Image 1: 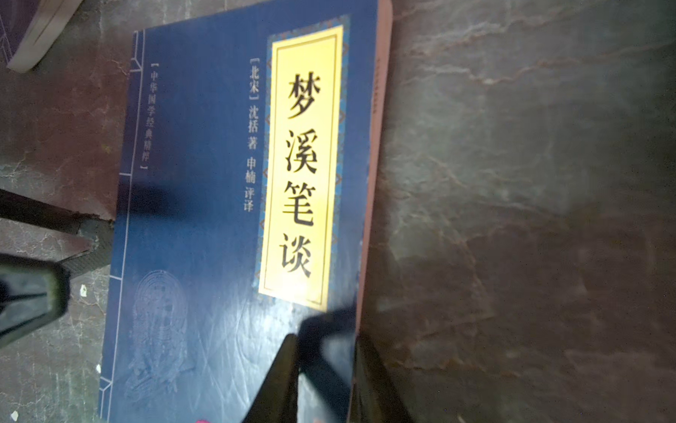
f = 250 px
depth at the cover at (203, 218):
108mm
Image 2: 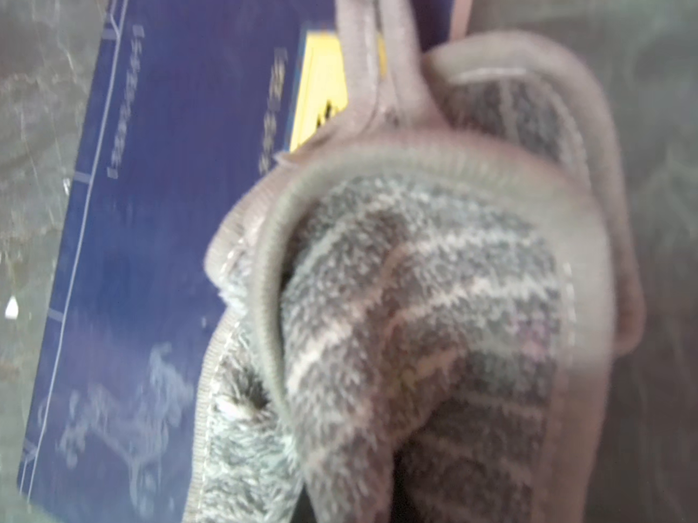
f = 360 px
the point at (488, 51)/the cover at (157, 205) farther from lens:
the cover at (157, 205)
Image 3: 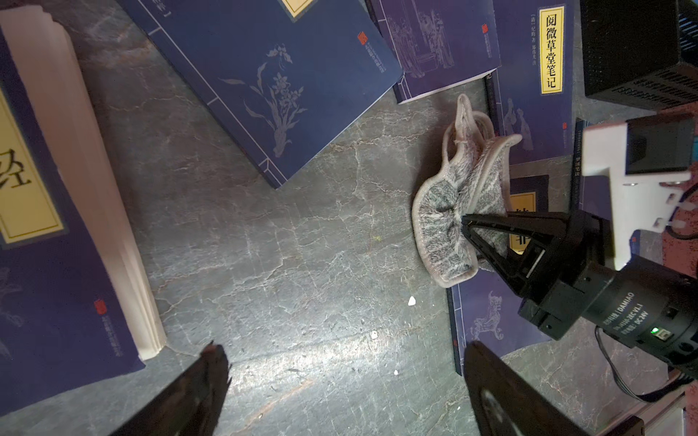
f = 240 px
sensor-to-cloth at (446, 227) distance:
241mm
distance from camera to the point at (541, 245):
190mm
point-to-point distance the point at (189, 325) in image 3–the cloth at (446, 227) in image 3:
227mm
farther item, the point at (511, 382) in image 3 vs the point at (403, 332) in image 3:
the point at (403, 332) in image 3
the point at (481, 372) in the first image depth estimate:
89mm
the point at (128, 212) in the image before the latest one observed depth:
132mm
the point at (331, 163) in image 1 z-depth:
87mm
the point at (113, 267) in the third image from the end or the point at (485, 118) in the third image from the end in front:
the point at (485, 118) in the third image from the end
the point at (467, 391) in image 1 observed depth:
90mm
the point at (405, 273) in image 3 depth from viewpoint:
240mm
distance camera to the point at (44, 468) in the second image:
140mm
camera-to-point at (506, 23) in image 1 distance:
86mm
